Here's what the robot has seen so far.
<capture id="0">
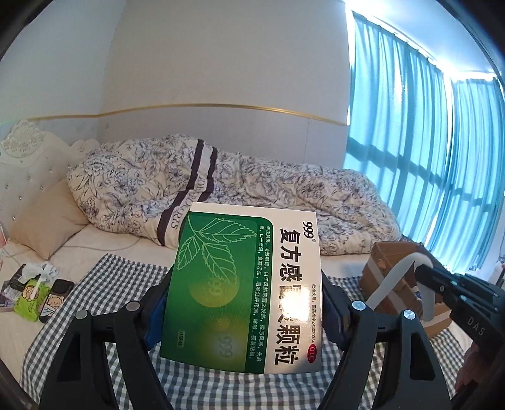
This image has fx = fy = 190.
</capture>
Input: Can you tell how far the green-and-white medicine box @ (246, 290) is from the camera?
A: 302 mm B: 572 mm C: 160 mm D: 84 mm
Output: D
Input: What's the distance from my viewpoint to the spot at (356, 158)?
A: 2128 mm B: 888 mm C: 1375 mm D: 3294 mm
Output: C
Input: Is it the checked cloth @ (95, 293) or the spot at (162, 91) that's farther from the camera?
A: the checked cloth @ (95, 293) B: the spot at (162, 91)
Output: B
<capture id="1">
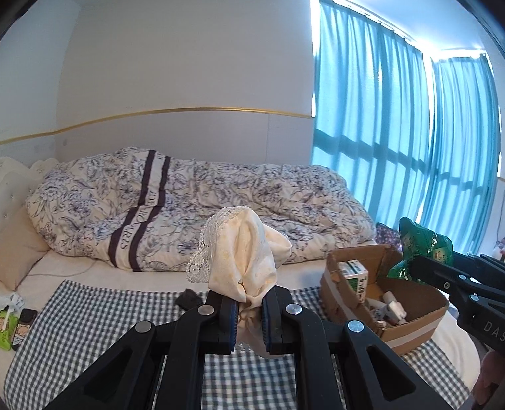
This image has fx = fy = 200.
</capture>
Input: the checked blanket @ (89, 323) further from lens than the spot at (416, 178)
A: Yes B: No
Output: B
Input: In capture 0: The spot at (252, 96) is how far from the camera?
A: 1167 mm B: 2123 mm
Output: A
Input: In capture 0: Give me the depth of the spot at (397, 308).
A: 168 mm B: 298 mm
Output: B
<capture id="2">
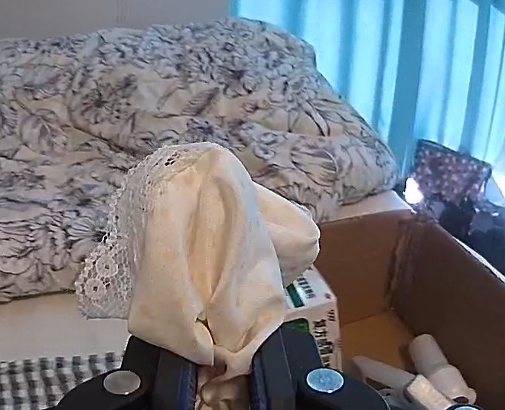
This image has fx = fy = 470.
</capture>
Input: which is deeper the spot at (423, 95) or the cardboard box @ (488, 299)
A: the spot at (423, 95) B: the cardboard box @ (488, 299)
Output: A
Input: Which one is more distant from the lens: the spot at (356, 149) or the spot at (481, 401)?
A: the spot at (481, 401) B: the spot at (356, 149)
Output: B
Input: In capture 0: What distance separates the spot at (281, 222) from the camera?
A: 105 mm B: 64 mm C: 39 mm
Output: A
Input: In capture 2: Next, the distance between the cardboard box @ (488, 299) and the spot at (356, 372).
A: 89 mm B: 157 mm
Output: B
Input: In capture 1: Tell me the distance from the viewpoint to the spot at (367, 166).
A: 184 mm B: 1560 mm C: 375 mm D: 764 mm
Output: B
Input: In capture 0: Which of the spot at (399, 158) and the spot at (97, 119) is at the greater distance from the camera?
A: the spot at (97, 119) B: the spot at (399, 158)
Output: B
